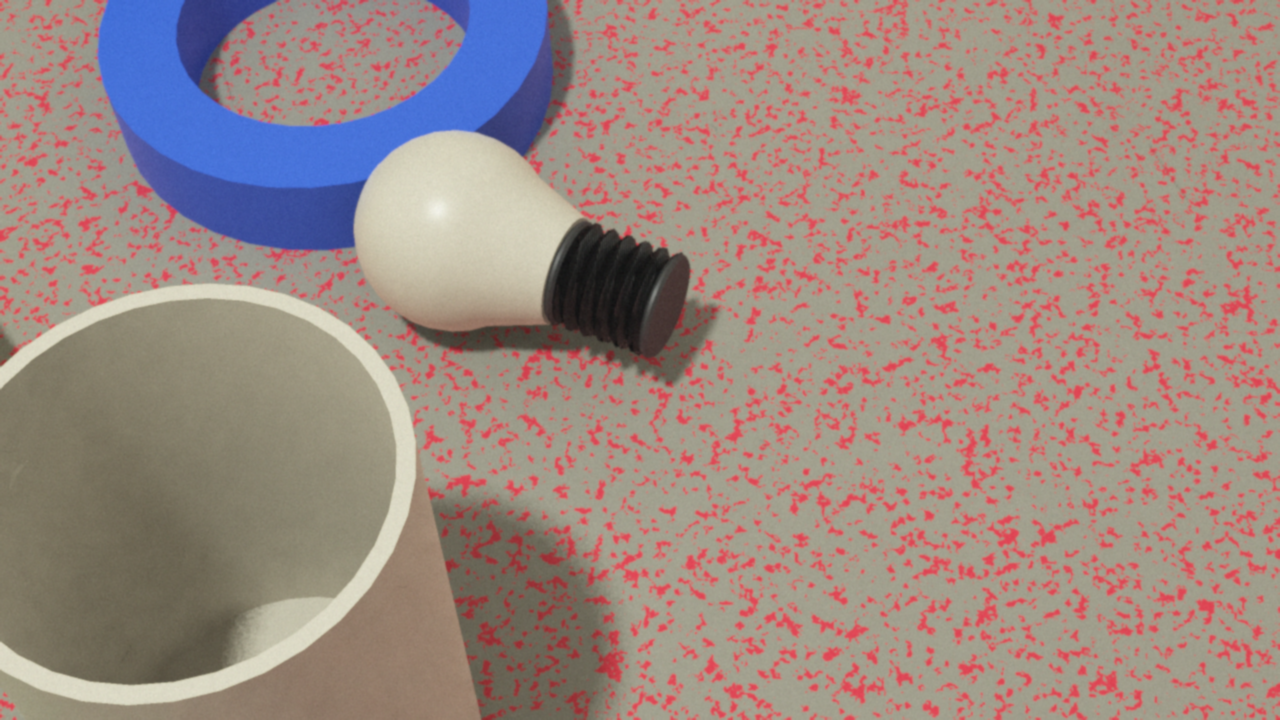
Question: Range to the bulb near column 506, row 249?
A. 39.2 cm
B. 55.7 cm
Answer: A

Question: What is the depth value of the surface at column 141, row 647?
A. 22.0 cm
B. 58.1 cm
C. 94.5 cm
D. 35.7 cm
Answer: D

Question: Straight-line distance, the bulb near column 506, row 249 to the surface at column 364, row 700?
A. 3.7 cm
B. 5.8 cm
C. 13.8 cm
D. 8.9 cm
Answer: C

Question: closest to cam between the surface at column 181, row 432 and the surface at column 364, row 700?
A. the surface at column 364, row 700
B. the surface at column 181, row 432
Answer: A

